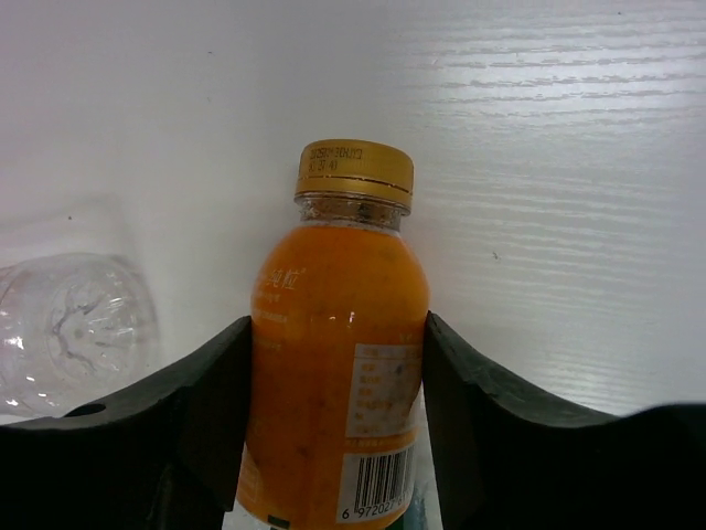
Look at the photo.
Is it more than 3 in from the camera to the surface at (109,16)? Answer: Yes
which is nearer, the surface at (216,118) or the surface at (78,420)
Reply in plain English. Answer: Weighing the surface at (216,118) against the surface at (78,420) for camera distance, the nearer is the surface at (78,420).
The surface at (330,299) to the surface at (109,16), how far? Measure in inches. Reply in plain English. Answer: The estimated distance from the surface at (109,16) to the surface at (330,299) is 6.3 in.
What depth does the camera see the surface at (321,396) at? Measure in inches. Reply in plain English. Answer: The distance between the lens and the surface at (321,396) is 4.6 in.
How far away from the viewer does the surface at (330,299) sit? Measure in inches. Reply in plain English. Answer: The camera depth at the surface at (330,299) is 4.6 in.
